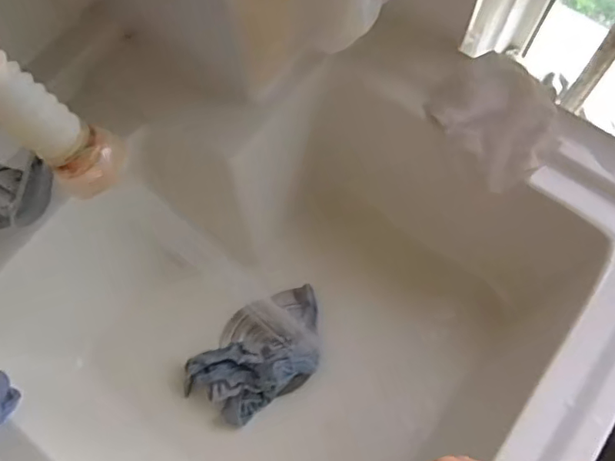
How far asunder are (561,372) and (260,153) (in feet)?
1.19

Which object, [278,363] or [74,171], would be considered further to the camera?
[278,363]

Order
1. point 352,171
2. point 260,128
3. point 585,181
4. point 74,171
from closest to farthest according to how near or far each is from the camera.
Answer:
point 74,171, point 585,181, point 260,128, point 352,171

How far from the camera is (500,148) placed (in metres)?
0.56

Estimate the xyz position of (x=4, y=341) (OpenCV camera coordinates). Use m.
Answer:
(-0.314, 0.115, 0.606)

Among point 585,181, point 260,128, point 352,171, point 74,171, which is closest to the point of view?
point 74,171

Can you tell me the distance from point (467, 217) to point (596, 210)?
0.528ft

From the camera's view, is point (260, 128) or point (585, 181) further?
point (260, 128)

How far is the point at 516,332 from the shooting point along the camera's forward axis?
27.39 inches

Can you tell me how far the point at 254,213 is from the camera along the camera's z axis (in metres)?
0.68

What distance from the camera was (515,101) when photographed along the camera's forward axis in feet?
1.84

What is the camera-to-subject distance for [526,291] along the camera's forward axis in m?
0.68

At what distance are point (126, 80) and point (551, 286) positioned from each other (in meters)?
0.54

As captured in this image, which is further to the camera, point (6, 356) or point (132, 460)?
point (132, 460)

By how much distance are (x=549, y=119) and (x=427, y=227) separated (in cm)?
20.4

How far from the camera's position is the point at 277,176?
2.191 ft

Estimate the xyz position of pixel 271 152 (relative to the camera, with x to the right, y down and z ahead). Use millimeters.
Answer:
(-40, -87, 644)

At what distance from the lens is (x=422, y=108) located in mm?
585

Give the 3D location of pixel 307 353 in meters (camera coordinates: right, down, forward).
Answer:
(0.000, 0.133, 0.637)

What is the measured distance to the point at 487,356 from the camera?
71.2 centimetres

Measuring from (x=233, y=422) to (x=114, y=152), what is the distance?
417 mm

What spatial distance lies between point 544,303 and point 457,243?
0.12 metres

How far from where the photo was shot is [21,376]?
24.10 inches
